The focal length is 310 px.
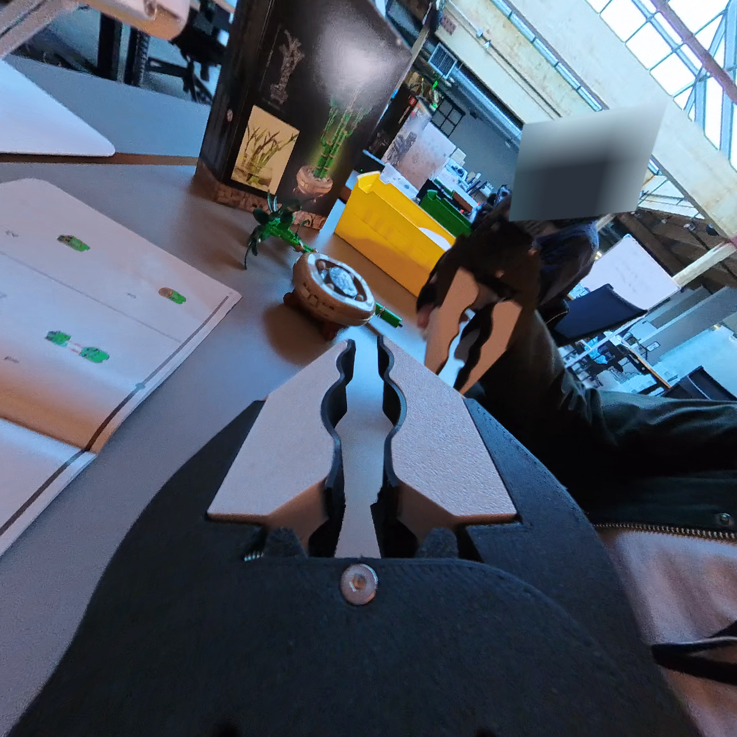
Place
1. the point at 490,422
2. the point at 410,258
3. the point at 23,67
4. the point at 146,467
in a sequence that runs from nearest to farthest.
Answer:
the point at 490,422 < the point at 146,467 < the point at 23,67 < the point at 410,258

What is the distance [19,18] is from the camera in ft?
0.872

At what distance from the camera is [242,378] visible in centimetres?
25.0

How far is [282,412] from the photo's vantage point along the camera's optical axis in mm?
91

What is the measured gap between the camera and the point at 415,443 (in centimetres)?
8.0

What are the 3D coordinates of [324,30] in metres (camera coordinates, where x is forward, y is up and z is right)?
(0.327, 0.357, -0.046)

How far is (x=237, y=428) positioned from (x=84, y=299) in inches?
8.30

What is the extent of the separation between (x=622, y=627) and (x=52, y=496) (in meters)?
0.206

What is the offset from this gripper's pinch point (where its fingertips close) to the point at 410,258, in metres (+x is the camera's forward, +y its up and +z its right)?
(0.420, 0.190, 0.078)

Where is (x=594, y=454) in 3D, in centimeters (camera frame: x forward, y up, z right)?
(40.6, -11.3, 29.7)

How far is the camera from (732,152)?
16.082 ft

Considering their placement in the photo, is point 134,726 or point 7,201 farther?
point 7,201

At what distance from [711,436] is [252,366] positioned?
487mm

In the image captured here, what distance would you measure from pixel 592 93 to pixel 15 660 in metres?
7.255

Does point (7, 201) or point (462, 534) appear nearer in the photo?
point (462, 534)

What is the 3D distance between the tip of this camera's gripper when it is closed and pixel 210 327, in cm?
17.6

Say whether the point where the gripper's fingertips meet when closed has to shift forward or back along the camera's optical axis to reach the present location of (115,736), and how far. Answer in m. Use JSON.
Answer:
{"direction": "back", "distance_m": 0.116}

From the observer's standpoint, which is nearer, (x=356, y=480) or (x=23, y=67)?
(x=356, y=480)

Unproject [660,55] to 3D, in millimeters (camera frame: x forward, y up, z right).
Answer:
(4627, 4679, 4369)

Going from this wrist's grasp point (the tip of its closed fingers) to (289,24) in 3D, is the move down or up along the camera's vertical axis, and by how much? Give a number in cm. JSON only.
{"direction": "up", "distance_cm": 32.7}

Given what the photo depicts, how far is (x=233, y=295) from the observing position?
30.6 centimetres

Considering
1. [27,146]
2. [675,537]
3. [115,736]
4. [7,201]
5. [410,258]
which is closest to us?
[115,736]

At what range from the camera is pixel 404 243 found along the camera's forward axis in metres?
0.558

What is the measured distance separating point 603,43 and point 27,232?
720.4 cm

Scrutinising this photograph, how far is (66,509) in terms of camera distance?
0.145 m

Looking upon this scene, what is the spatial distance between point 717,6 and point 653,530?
7.745 m

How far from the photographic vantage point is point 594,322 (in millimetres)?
1191
